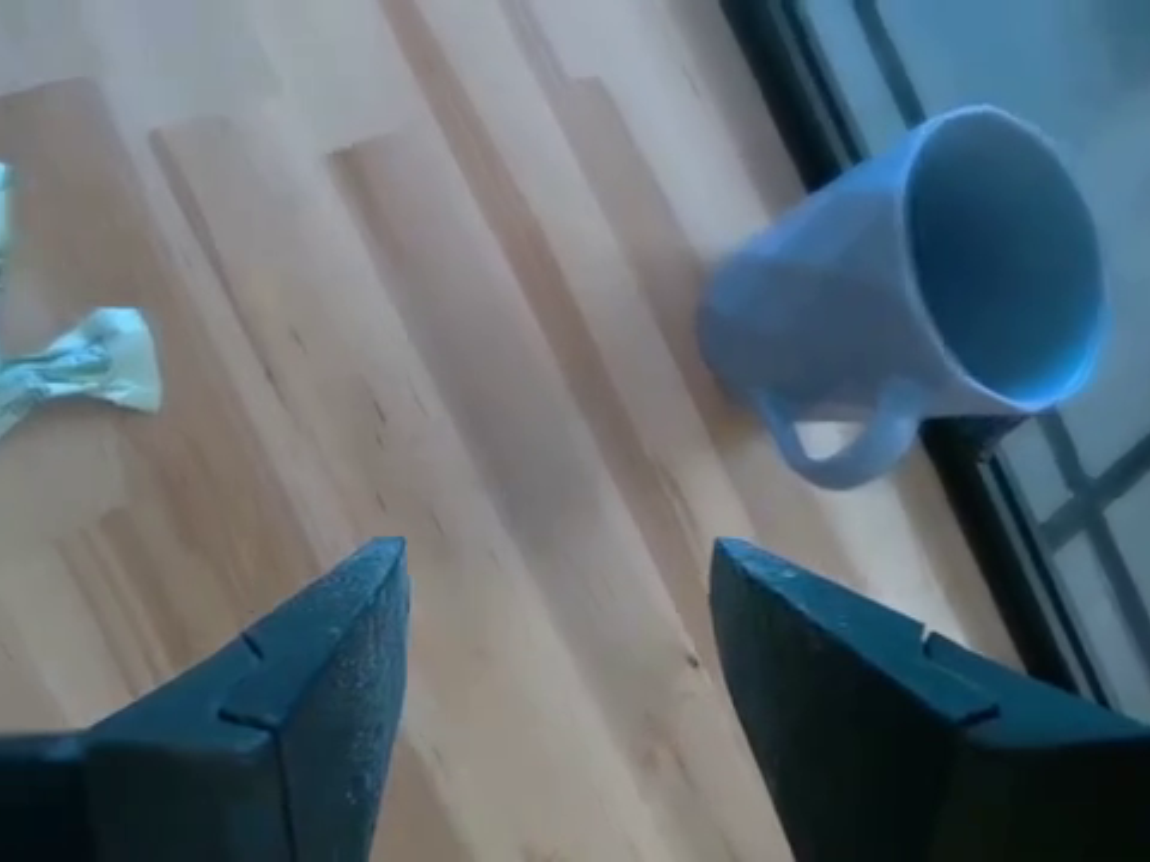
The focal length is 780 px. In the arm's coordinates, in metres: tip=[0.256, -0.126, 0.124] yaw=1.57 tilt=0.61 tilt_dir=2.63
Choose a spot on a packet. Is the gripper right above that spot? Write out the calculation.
Packet: pixel (97, 362)
Where the gripper would land: (378, 564)
Gap right in the picture: about -0.080 m
Gap up in the picture: about 0.052 m
Picture right, in the arm's axes = (cos(yaw), sin(yaw)) = (cos(1.57), sin(1.57)) = (0.001, 1.000)
Picture up, in the arm's axes = (-sin(yaw), cos(yaw)) = (-1.000, 0.001)
Move = gap right * picture right + gap up * picture up = -0.080 * (0.001, 1.000) + 0.052 * (-1.000, 0.001) = (-0.052, -0.080) m
Goal = tip + move = (0.256, -0.126) + (-0.052, -0.080) = (0.204, -0.206) m
Length of the move = sqrt((-0.052)^2 + (-0.080)^2) = 0.095 m
Lined up (within 0.02 m)? 0.095 >= 0.02, so no
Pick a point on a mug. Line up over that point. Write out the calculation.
Mug: pixel (906, 307)
Where the gripper would land: (378, 564)
Gap right in the picture: about 0.120 m
Gap up in the picture: about 0.067 m
Picture right, in the arm's axes = (cos(yaw), sin(yaw)) = (cos(1.57), sin(1.57)) = (0.001, 1.000)
Picture up, in the arm's axes = (-sin(yaw), cos(yaw)) = (-1.000, 0.001)
Move = gap right * picture right + gap up * picture up = 0.120 * (0.001, 1.000) + 0.067 * (-1.000, 0.001) = (-0.067, 0.120) m
Goal = tip + move = (0.256, -0.126) + (-0.067, 0.120) = (0.189, -0.006) m
Length of the move = sqrt((-0.067)^2 + 0.120^2) = 0.137 m
Already lined up (within 0.02 m)? 0.137 >= 0.02, so no
